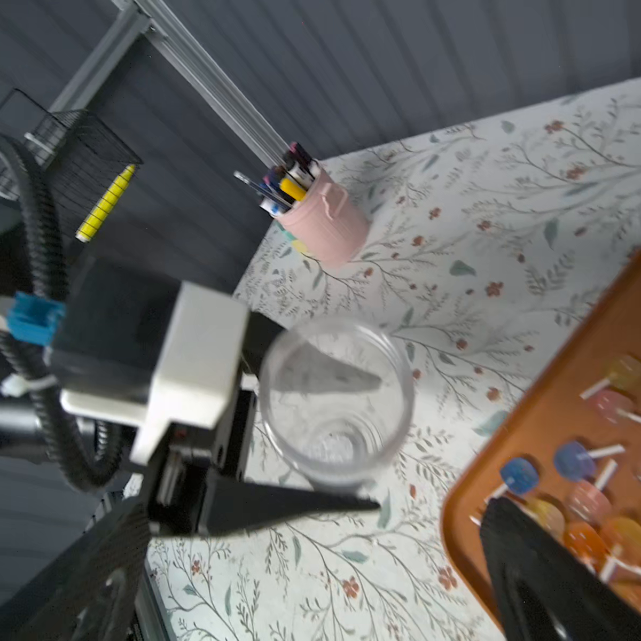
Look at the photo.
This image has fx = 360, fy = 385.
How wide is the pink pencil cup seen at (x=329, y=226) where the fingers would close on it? about 106 millimeters
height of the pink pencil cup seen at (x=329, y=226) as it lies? about 100 millimeters
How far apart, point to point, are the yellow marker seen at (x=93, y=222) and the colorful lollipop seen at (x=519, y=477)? about 551 millimeters
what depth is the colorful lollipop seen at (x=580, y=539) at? about 227 millimeters
